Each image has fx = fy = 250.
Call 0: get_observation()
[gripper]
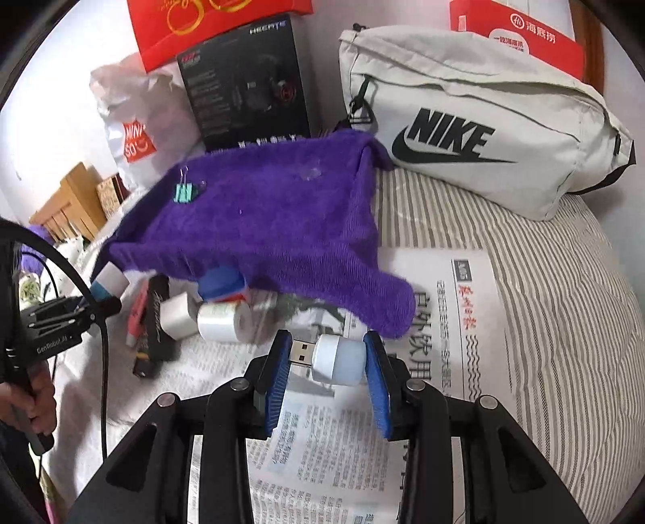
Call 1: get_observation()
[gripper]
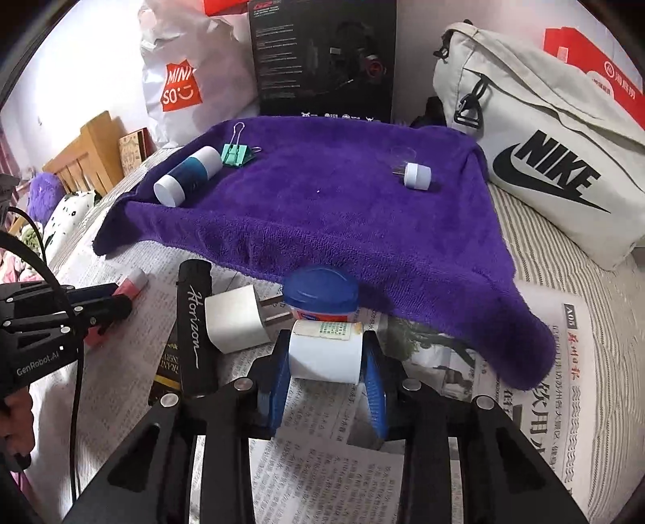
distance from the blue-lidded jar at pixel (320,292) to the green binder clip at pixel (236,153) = 8.8 inches
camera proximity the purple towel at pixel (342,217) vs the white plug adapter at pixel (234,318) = the white plug adapter
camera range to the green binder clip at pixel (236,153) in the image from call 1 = 9.6 inches
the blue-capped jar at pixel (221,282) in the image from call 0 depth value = 6.4 inches
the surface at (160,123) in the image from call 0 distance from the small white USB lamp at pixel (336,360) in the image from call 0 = 18.0 inches
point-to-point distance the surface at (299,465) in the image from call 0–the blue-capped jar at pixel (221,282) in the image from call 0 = 5.1 inches
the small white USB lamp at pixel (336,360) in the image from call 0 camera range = 4.0 inches
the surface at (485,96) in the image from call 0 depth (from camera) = 6.3 inches
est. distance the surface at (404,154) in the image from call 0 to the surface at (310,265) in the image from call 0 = 7.6 inches
